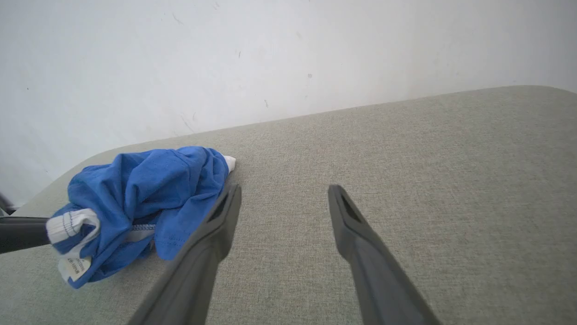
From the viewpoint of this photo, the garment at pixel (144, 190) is 21cm away.
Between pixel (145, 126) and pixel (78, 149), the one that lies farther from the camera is pixel (78, 149).
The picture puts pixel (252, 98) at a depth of 60cm.
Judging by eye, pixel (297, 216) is 22cm from the camera.
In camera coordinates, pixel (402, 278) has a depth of 7cm.
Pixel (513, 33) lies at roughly 42cm from the camera.
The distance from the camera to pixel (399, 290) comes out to 6cm.
